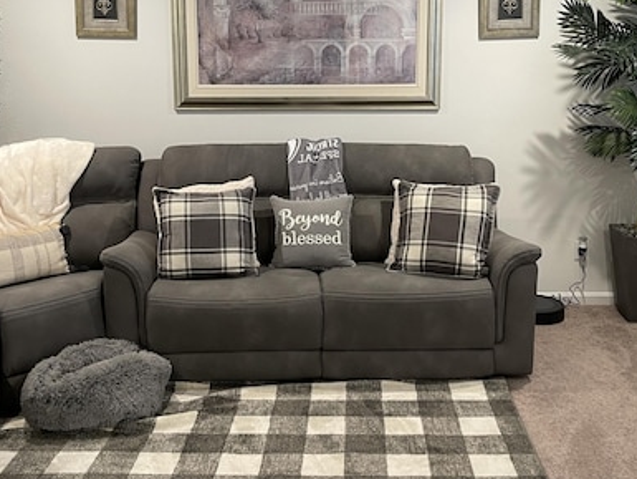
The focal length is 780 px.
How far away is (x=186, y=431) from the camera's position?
10.3ft

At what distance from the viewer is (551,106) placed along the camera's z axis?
4521mm

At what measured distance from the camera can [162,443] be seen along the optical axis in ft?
10.0

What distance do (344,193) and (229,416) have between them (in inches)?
55.1

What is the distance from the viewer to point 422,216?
379 centimetres

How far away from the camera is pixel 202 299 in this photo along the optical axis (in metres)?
3.50

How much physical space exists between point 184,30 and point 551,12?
6.97 ft

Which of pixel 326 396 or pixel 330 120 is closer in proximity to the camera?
pixel 326 396

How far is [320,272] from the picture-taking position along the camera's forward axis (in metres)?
3.84

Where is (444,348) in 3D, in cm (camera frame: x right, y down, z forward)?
(57, 49, 357)

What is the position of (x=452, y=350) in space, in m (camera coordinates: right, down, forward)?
(0.61, 0.50, 3.57)

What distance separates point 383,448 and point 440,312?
75 centimetres

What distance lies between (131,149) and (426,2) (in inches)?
73.3

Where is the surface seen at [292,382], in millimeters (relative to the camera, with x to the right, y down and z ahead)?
(-121, 649, 3618)

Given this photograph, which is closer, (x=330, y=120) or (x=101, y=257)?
(x=101, y=257)

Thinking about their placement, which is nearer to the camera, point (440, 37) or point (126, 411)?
point (126, 411)

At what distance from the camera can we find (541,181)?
462 centimetres

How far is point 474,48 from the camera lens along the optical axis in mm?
4459

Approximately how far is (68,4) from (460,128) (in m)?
2.40

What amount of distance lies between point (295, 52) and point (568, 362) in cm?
224

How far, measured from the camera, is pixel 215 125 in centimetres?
456
